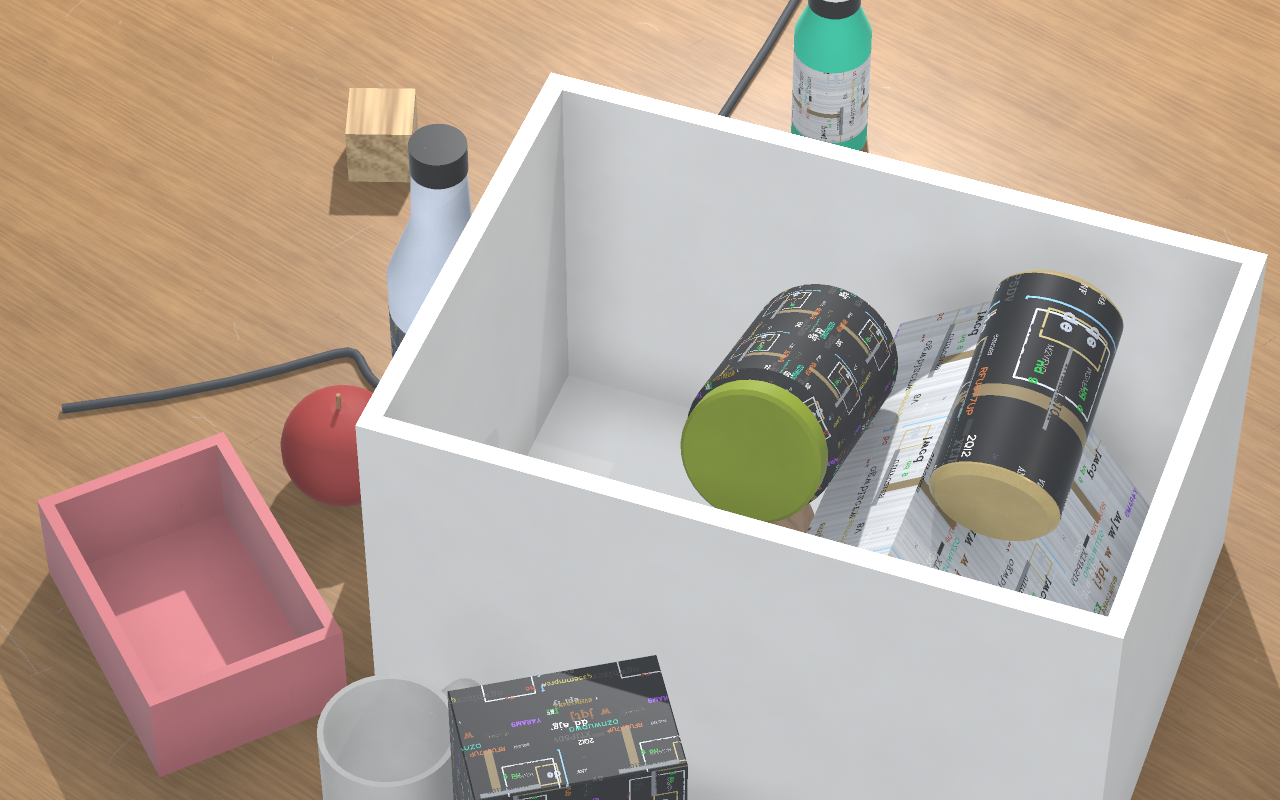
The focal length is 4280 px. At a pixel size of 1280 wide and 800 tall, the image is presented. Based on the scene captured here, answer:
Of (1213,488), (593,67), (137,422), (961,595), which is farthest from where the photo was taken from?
(593,67)

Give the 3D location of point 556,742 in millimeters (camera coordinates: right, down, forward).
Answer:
(-39, 158, 1980)

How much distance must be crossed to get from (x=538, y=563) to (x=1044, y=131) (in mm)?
560

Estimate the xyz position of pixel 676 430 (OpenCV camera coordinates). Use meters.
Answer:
(0.020, 0.017, 2.331)

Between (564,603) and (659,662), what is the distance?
55 millimetres

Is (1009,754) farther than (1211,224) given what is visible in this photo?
No

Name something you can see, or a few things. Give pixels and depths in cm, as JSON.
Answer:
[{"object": "cube", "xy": [380, 133], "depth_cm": 243.7}, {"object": "jar", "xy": [789, 403], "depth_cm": 202.9}]

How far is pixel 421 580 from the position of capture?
211.3 centimetres

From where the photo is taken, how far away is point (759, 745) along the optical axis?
2111 millimetres

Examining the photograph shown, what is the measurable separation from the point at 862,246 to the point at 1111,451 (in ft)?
0.576

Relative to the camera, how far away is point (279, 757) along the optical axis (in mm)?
2186

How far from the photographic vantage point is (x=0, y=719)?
7.226 feet

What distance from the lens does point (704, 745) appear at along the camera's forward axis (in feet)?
6.979

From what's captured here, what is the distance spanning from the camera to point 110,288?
2.408m

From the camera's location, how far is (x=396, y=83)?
99.19 inches

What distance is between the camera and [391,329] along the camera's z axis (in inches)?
88.34

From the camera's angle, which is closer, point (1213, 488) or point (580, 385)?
point (1213, 488)

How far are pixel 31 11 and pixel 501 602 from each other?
25.19 inches
